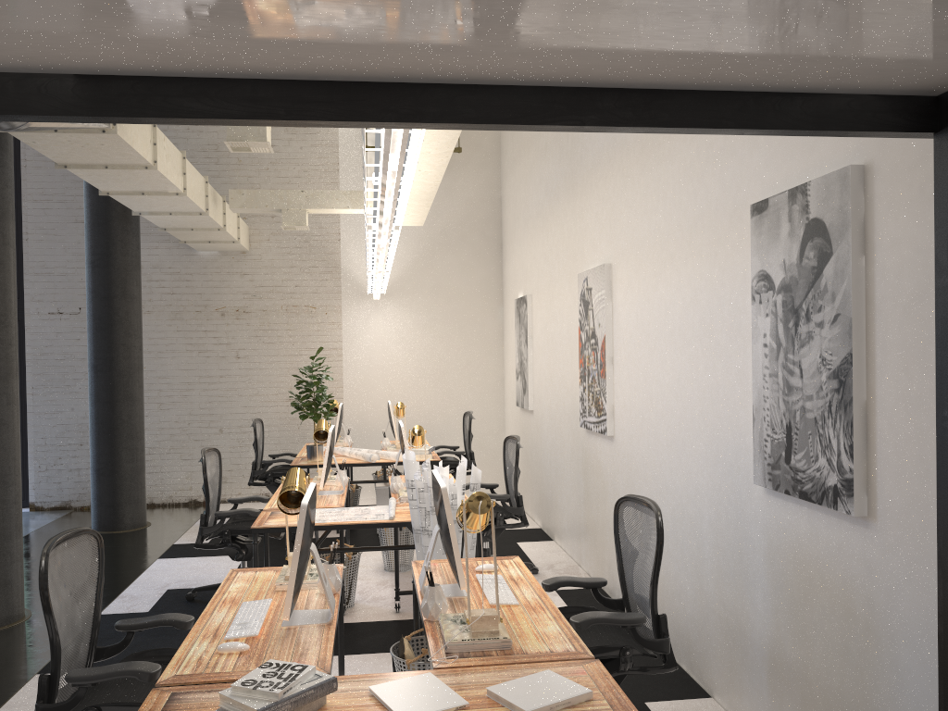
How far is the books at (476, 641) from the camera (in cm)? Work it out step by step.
Edges: (442, 634), (506, 628)
Physical size ~ 22.5 cm
Size in pixels = sqrt((506 - 442)**2 + (634 - 628)**2) = 64 px
Focal length ~ 820 px
Depth = focal length * physical size / size in pixels = 820 * 22.5 / 64 = 288.3 cm
